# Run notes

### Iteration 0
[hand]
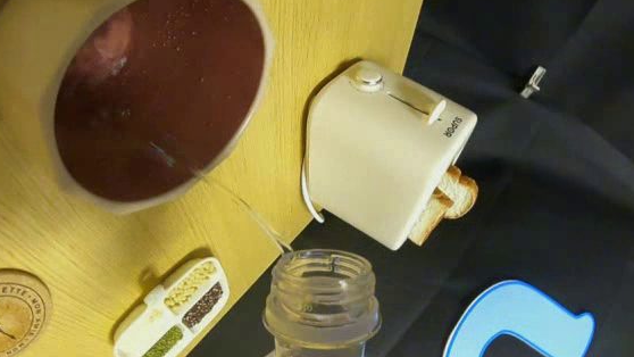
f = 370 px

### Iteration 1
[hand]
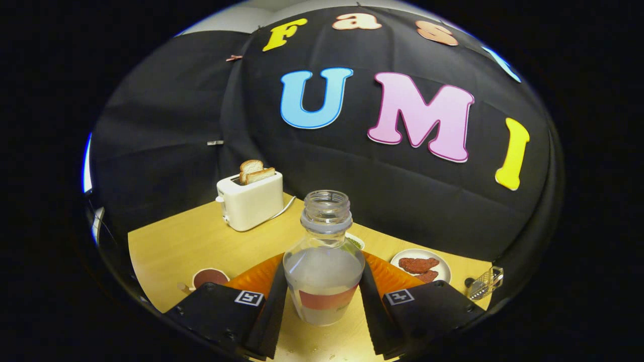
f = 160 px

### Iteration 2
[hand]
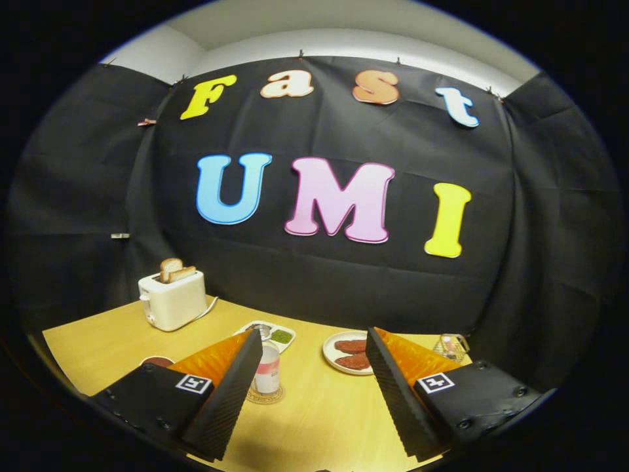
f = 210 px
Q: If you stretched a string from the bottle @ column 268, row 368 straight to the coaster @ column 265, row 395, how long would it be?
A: 115 mm.
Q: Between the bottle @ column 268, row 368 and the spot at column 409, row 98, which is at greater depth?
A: The spot at column 409, row 98.
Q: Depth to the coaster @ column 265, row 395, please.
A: 292 mm.
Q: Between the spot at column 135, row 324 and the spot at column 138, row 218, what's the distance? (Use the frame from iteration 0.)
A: 142 mm.
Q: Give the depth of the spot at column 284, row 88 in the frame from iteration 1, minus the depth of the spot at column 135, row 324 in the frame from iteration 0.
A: 281 mm.
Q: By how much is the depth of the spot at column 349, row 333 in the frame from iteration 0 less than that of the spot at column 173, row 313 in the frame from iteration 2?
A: 391 mm.
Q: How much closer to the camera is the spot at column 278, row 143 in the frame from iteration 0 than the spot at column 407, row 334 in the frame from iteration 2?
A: 254 mm.
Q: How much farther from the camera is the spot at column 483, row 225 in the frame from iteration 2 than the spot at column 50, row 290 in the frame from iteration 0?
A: 390 mm.
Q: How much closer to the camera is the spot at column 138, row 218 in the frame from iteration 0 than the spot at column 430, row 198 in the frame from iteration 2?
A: 363 mm.
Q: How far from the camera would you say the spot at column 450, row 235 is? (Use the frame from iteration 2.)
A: 633 mm.
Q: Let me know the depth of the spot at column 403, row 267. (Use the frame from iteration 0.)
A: 624 mm.
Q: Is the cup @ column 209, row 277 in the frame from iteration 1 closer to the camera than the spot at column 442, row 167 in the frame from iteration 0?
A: Yes.
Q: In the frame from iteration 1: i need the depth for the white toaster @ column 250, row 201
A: 452 mm.
